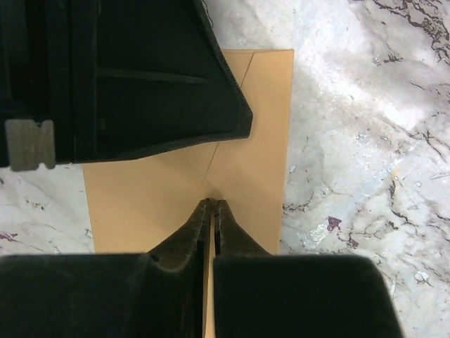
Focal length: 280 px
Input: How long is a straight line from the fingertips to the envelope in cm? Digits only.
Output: 4.2
